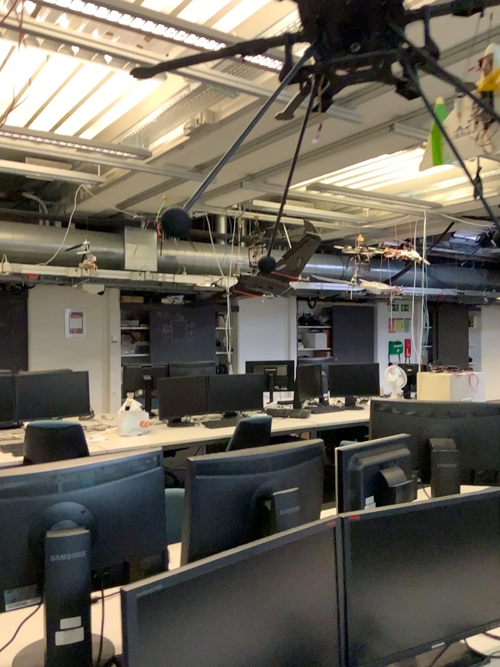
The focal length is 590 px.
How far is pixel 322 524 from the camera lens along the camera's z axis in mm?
1331

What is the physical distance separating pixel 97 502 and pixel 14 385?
10.5 ft

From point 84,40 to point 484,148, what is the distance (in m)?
1.80

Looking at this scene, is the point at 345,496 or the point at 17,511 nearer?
the point at 17,511

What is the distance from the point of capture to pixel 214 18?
2899 millimetres

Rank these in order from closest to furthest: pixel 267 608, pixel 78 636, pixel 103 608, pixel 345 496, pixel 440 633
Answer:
1. pixel 267 608
2. pixel 78 636
3. pixel 440 633
4. pixel 103 608
5. pixel 345 496

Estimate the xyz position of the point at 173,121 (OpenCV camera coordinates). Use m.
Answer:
(-0.54, -1.49, 4.19)

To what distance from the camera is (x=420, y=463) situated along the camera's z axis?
7.82 feet

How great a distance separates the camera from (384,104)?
3.29 m

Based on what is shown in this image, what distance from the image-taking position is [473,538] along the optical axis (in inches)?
61.8

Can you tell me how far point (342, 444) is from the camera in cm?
205

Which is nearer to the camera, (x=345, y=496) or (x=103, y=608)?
(x=103, y=608)

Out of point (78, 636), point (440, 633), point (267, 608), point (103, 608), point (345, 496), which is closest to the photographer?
point (267, 608)

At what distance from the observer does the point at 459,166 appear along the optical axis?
5.41 feet

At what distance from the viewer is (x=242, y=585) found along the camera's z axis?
115 centimetres

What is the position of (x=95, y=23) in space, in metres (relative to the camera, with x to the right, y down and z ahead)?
(-0.64, -1.27, 2.45)

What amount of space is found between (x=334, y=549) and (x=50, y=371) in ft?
12.6

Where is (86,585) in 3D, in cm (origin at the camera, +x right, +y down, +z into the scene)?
(-39, 61, 142)

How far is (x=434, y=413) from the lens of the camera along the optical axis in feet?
8.24

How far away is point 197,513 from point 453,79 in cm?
126

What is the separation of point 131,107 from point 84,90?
323mm

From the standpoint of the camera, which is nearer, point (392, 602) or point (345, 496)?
point (392, 602)

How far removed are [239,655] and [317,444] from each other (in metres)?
0.96
